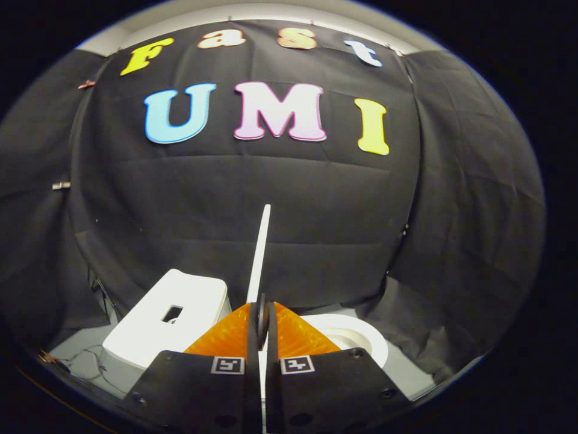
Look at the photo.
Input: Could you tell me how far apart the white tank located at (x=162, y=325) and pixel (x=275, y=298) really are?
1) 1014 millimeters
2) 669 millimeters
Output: 2
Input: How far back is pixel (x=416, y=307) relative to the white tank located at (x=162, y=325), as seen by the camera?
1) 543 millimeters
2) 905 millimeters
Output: 1
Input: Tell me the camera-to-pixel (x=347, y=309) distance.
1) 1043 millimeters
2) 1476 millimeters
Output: 1
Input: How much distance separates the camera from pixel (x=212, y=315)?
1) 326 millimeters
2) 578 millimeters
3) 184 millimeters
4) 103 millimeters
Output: 1
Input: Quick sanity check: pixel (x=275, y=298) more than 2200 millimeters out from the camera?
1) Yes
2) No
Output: 2
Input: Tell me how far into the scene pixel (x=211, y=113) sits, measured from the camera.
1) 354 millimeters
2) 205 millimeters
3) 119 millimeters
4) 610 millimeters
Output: 4
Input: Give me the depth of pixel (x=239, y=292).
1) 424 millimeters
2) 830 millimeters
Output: 2
